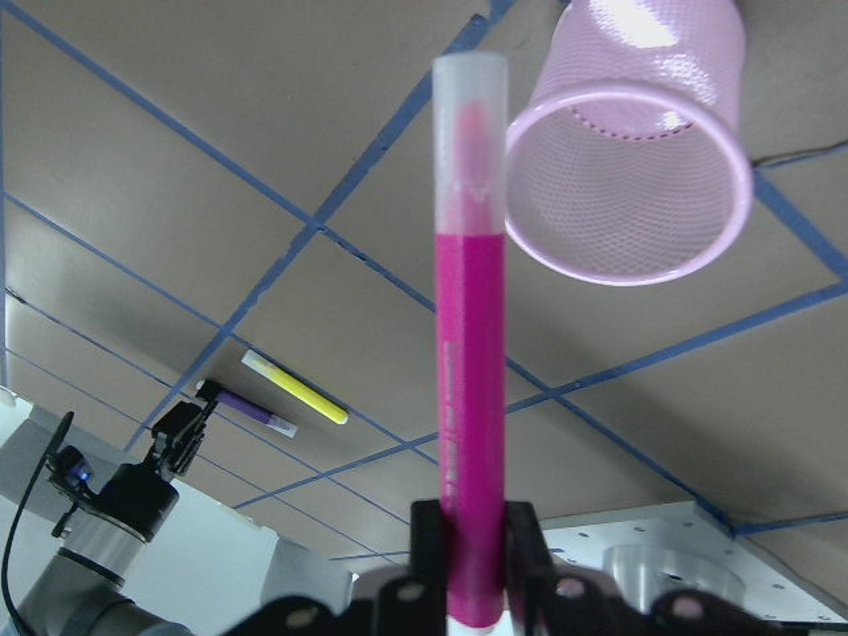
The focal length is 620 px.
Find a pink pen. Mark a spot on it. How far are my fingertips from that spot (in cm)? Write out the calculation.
Where the fingertips would meet: at (472, 541), depth ≈ 16.0 cm
Pink pen: at (469, 80), depth ≈ 12.4 cm
Forward = object depth - fingertip depth = 12.4 - 16.0 = -3.6 cm
Right of the fingertips ≈ -0.3 cm
Down from the fingertips ≈ -10.6 cm
Distance = √(forward² + right² + down²) = √((-3.6)² + (-0.3)² + (-10.6)²) = 11.2 cm
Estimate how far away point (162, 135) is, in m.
0.420
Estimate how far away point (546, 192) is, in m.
0.268
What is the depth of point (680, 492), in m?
0.574
